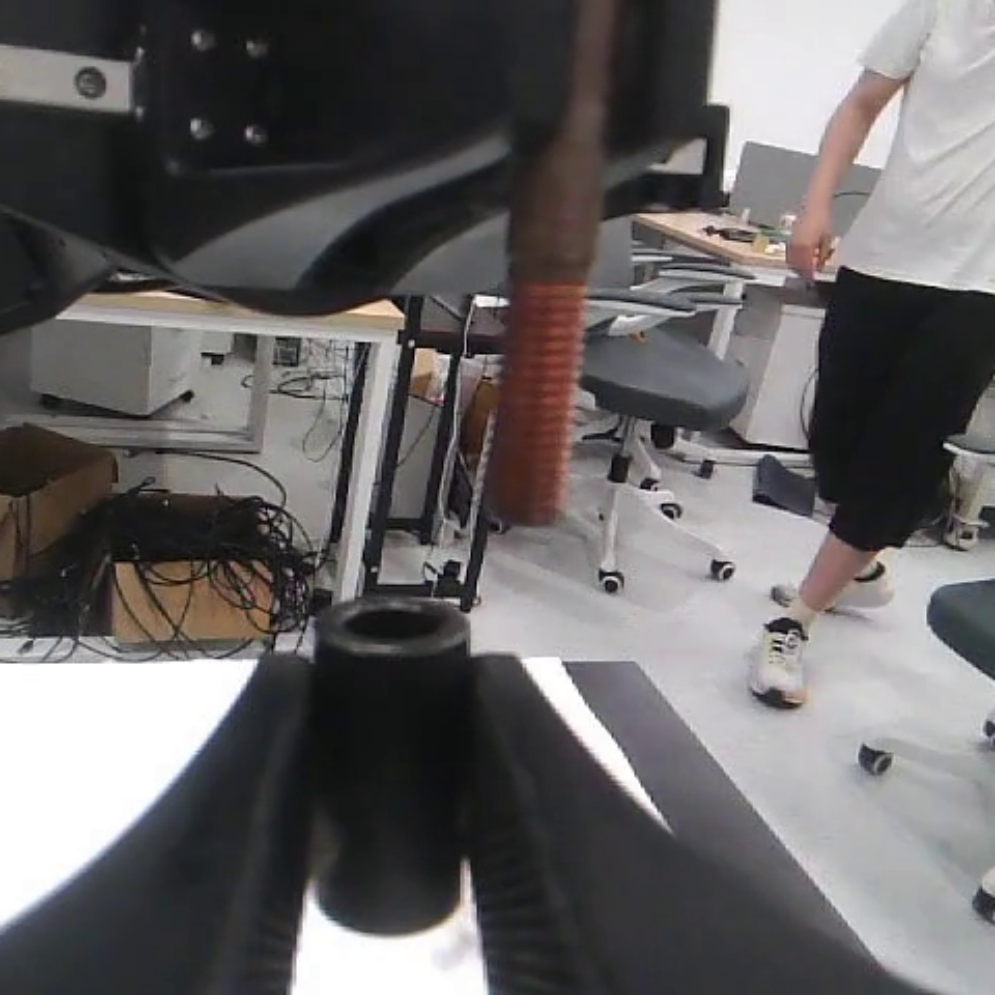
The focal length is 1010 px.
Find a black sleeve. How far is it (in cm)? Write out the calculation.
Position in the image: (388, 788)
Edges: (390, 598), (390, 935)
Size in the image = 935 − 598 = 337 px
Physical size ≈ 3.6 cm
Distance from the camera = focal length × physical size ÷ size in the image = 1010 × 3.6 ÷ 337 = 10.8 cm
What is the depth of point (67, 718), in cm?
67.7
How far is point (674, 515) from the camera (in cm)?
303.0
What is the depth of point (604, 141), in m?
0.103
